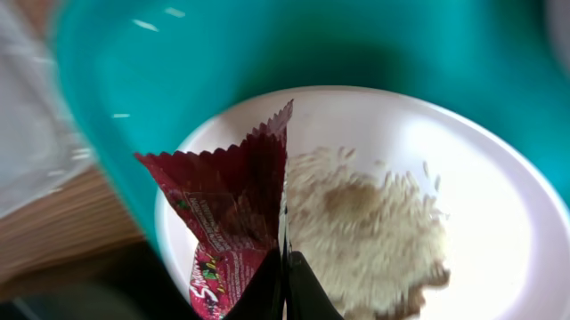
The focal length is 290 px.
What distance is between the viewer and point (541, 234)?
108 mm

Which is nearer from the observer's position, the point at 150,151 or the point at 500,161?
the point at 500,161

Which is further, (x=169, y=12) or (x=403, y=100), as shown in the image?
(x=169, y=12)

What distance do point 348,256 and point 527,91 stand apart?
9.7cm

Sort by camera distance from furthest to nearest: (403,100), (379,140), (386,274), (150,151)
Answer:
1. (150,151)
2. (386,274)
3. (379,140)
4. (403,100)

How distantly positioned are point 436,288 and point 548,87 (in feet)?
0.325

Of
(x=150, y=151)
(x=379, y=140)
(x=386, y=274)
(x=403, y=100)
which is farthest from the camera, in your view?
(x=150, y=151)

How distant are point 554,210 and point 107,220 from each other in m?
0.249

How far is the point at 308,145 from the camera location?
12.8cm

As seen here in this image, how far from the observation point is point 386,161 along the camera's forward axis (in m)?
0.120

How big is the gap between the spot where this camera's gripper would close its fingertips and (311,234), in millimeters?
46

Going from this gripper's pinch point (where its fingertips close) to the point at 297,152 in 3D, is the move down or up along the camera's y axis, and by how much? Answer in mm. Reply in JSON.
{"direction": "up", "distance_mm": 38}

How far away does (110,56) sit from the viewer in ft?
0.459

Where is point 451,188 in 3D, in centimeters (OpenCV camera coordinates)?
(6.8, 1.1, 11.8)

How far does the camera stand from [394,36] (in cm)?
10.5

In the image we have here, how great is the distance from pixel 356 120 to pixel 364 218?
46 millimetres

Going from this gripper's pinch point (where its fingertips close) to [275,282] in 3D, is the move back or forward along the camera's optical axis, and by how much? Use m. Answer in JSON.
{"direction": "back", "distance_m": 0.025}

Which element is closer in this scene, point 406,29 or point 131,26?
point 406,29

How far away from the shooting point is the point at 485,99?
0.348 ft

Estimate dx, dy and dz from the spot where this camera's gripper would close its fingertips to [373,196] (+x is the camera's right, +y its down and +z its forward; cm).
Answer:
(4.0, -1.8, 3.3)

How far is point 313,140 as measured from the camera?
0.414 ft

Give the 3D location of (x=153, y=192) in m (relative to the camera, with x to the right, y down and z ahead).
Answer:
(-0.077, 0.018, 0.168)

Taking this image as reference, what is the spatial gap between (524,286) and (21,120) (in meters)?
0.277

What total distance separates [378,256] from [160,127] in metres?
0.127

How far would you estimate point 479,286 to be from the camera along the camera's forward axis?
0.136 m

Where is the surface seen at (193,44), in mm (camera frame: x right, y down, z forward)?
(-41, -51, 127)

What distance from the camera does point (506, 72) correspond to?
0.331 ft
